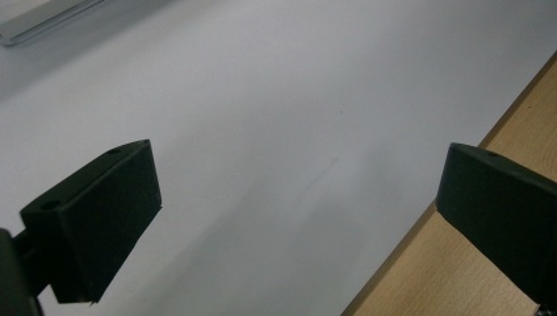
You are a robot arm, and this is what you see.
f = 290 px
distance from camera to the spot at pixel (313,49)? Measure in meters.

Roughly 0.177 m.

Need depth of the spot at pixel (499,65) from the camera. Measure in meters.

That's 0.167 m.

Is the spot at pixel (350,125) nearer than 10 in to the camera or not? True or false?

true

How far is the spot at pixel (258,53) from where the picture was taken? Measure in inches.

I'd estimate 7.0 in.

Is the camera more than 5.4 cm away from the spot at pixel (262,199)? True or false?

true

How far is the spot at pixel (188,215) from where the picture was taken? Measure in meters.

Roughly 0.131 m from the viewpoint.

